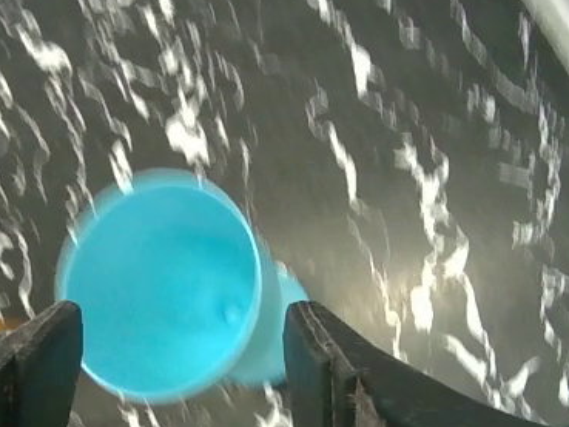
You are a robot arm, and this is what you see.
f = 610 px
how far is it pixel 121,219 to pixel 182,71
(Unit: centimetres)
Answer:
21.7 cm
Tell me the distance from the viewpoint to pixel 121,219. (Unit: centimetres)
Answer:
24.9 cm
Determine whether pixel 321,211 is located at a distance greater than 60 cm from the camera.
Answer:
no
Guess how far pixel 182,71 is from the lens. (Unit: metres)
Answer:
0.438 m
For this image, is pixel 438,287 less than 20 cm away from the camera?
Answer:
no
